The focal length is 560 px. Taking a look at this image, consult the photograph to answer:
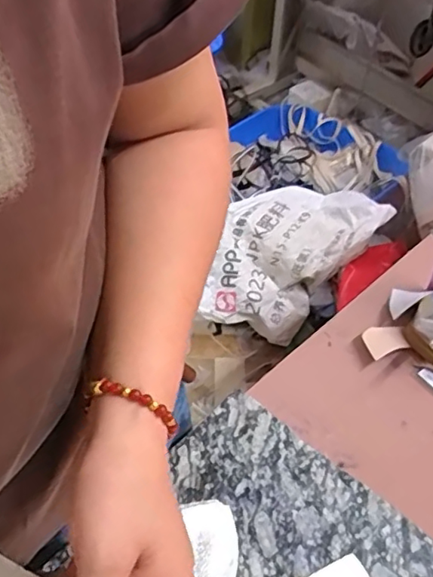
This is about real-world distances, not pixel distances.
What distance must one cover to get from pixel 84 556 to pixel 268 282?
42.93 inches

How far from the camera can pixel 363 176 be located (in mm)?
1713

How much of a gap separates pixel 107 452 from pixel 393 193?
152.3 centimetres

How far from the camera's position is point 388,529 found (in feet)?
1.479

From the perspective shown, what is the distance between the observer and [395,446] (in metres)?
0.520

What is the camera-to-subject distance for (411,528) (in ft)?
1.483

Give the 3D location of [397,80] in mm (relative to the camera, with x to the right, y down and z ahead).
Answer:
(587, -664, 1844)

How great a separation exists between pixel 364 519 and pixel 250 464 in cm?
10.9

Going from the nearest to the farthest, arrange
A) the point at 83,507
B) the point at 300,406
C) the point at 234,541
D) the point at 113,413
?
the point at 83,507 → the point at 113,413 → the point at 234,541 → the point at 300,406

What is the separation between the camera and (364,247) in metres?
1.296

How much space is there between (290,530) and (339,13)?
1.839 m

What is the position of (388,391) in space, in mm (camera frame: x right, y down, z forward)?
(177, 107, 558)

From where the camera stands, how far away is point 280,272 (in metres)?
1.307

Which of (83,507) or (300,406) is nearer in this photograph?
(83,507)

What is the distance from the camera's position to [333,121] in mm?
1782

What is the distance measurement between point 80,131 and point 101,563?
17.8cm

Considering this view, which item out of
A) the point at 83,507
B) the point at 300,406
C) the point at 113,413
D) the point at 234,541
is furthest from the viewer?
the point at 300,406

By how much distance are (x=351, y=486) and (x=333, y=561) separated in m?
0.070

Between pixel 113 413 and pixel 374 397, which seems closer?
pixel 113 413

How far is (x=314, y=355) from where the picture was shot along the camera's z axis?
59.7cm

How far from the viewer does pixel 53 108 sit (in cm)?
20.3

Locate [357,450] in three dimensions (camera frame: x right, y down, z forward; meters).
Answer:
(0.135, 0.155, 0.516)
